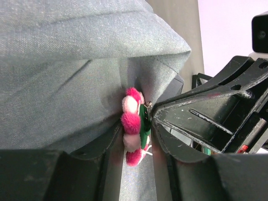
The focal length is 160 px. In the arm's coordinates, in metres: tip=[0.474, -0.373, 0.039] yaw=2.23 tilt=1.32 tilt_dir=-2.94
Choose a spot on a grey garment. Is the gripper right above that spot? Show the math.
Grey garment: at (62, 83)
Going straight down, the gripper lands at: (137, 121)
Gap right in the image ≈ -0.069 m
Gap up in the image ≈ 0.020 m
Image right, in the arm's axes = (cos(yaw), sin(yaw)) = (cos(2.23), sin(2.23)) = (-0.612, 0.790)
Image up, in the arm's axes = (-sin(yaw), cos(yaw)) = (-0.790, -0.612)
Move = gap right * image right + gap up * image up = -0.069 * (-0.612, 0.790) + 0.020 * (-0.790, -0.612) = (0.026, -0.067) m
New position = tip + move = (0.474, -0.373) + (0.026, -0.067) = (0.500, -0.440) m
Distance to move = sqrt(0.026^2 + (-0.067)^2) = 0.072 m
Lined up (within 0.02 m)? 0.072 >= 0.02, so no
